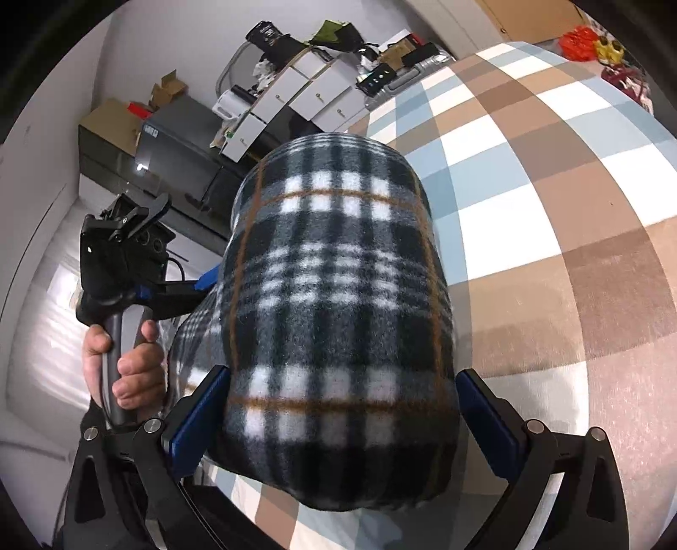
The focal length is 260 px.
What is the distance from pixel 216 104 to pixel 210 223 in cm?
146.1

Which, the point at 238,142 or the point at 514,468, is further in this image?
the point at 238,142

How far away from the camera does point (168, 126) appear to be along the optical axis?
138.7cm

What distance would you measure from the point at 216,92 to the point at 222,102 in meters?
0.533

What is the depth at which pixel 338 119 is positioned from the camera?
135.6cm

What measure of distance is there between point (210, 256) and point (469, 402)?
11.453 ft

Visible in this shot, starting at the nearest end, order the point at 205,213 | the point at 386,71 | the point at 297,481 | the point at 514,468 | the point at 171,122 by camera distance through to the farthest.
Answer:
1. the point at 514,468
2. the point at 297,481
3. the point at 386,71
4. the point at 171,122
5. the point at 205,213

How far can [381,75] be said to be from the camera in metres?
0.899

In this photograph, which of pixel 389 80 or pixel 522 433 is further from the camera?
pixel 389 80

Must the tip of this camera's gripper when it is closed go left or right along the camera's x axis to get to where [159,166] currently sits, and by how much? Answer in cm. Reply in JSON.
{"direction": "left", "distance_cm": 167.7}

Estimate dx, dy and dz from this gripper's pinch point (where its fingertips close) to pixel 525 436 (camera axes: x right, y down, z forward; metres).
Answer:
(0.059, 0.012, -0.067)

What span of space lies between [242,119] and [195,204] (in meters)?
1.200

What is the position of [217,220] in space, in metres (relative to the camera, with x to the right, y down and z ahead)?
(-1.365, -0.750, 2.451)

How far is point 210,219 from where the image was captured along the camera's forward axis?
2.434m

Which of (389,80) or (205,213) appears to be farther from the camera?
(205,213)

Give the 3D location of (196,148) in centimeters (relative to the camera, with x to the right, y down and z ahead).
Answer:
(-117.5, -112.3, 158.1)

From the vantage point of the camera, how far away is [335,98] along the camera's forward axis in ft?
4.024

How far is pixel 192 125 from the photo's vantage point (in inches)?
61.23

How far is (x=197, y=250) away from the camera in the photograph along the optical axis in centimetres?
294.8

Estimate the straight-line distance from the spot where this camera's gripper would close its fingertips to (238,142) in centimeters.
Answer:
193.4

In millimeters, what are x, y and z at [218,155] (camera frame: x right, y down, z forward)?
(-1025, -1087, 1707)

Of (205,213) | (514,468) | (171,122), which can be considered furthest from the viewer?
(205,213)

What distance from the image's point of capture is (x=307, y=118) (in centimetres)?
135.8

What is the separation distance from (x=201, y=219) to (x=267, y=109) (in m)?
1.600

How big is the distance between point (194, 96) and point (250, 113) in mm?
951

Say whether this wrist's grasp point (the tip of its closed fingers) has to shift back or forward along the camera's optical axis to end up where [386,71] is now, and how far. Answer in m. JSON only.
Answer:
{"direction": "forward", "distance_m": 0.752}

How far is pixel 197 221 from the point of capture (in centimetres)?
247.2
